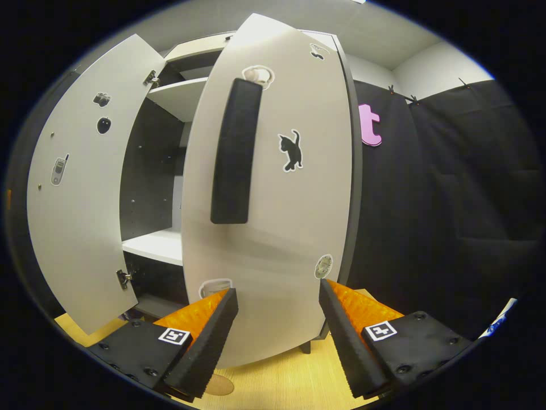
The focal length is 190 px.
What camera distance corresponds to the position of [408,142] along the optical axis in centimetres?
80.6

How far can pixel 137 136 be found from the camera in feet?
1.127

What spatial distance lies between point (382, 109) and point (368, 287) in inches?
47.61

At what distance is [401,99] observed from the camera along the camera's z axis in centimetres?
80.6

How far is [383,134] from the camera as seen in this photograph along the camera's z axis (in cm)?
81.8

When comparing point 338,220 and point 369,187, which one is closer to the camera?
point 338,220

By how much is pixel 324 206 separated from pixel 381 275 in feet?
2.939

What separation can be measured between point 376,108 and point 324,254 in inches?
42.23

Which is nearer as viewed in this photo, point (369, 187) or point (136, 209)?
point (136, 209)

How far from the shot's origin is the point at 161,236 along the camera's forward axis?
1.497 ft

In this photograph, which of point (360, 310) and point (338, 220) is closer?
point (360, 310)

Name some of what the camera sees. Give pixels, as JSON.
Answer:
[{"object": "black handle", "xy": [235, 150]}]

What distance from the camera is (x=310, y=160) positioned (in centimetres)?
24.6

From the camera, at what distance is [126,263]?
0.320 meters

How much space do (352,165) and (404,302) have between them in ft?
3.903

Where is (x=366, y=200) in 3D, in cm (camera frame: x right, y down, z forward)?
(46.9, -3.0, 82.7)

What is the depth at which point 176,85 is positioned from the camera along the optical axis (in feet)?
1.053

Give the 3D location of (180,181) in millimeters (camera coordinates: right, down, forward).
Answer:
(-348, -100, 619)
